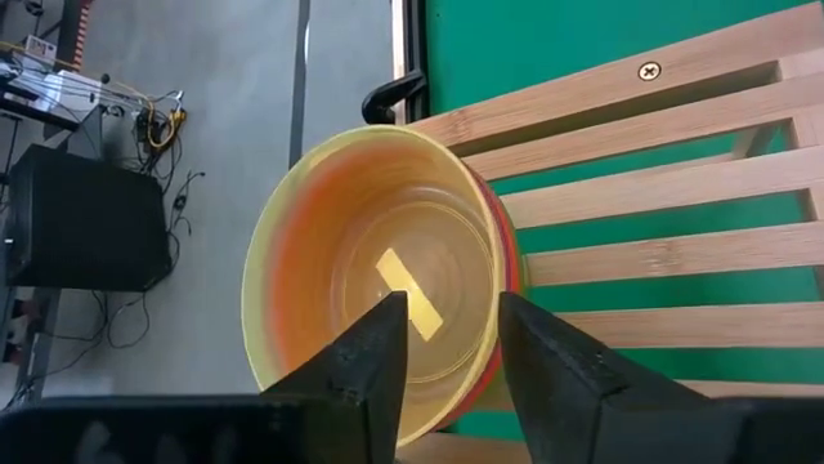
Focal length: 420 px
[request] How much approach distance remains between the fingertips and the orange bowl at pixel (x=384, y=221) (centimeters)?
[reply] 8 centimeters from the fingertips.
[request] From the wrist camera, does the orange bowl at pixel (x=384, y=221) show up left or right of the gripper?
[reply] left
